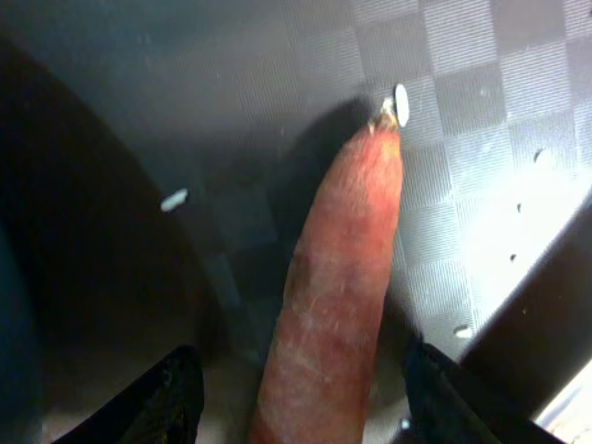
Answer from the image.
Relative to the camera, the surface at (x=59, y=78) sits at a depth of 0.084 metres.
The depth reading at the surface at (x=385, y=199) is 0.072 metres.
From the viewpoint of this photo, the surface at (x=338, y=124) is 0.083 metres away.
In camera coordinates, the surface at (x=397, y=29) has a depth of 0.077 metres.
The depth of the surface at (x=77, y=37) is 0.082 metres.
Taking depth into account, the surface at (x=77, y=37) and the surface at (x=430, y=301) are 0.092 metres apart.
